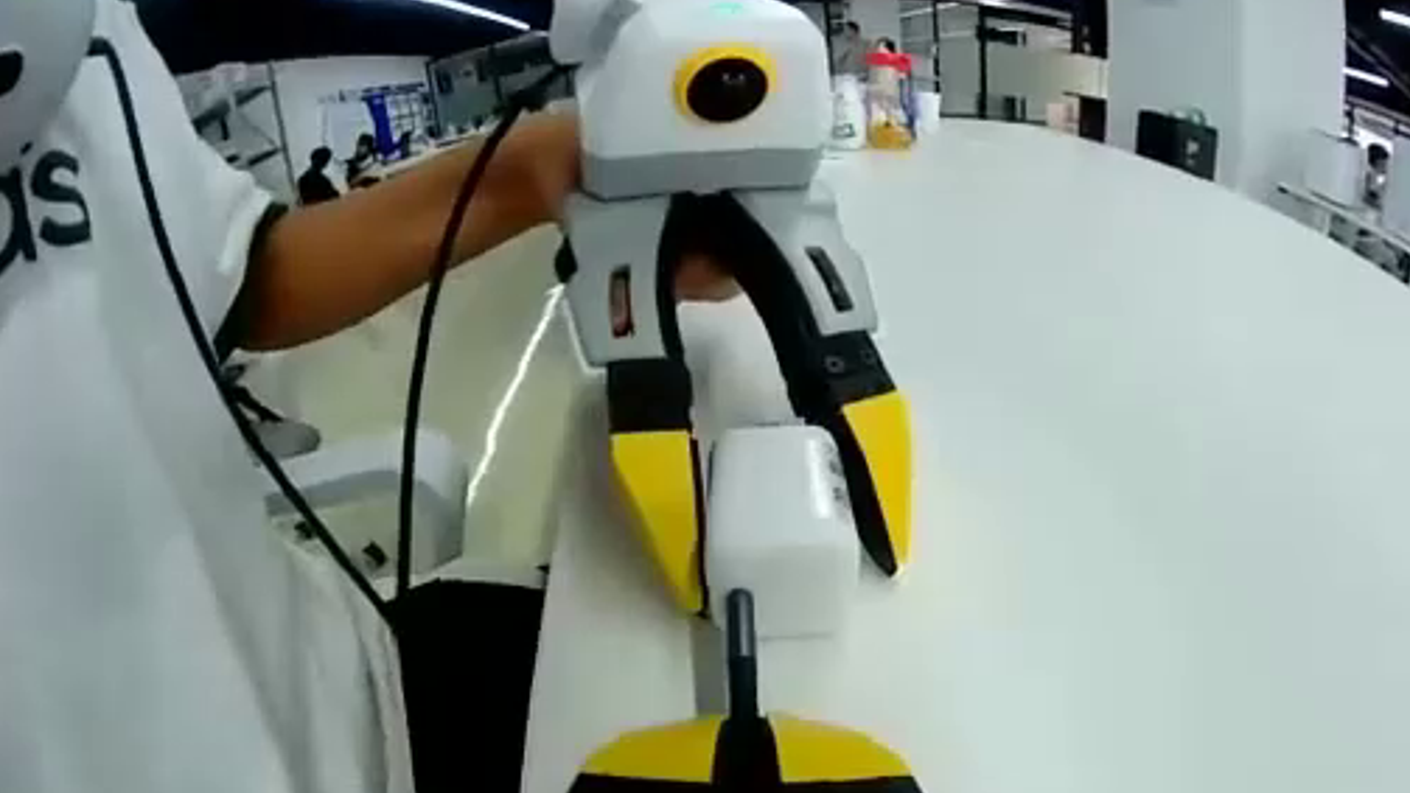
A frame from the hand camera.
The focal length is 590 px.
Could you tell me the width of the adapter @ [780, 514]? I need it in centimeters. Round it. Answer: 3
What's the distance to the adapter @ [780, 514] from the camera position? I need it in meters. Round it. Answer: 0.14
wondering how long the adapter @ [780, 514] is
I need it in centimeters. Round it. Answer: 5
